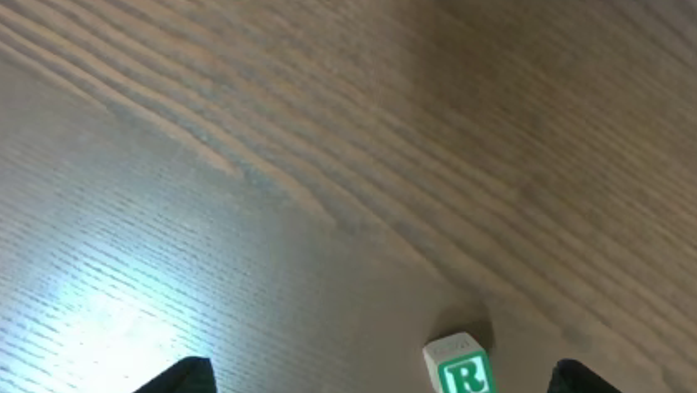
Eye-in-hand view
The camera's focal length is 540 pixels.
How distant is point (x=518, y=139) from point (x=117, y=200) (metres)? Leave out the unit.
0.234
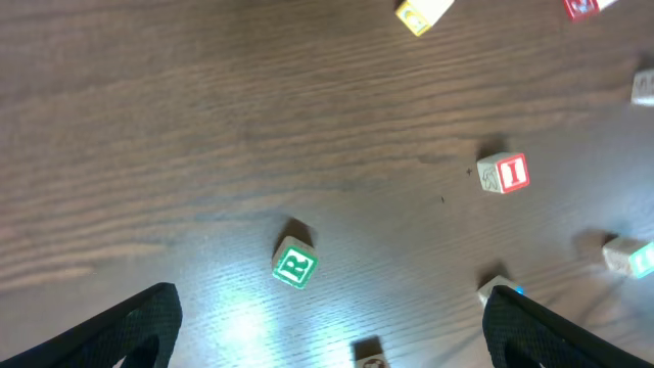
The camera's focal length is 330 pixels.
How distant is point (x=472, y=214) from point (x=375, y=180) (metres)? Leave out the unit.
0.109
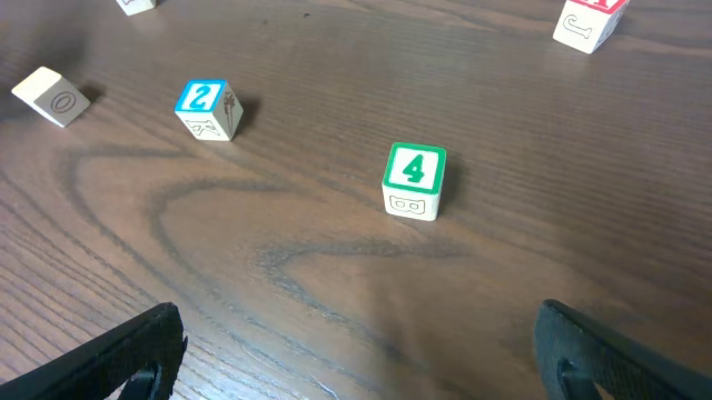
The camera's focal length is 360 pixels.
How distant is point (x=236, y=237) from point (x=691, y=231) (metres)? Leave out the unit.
0.246
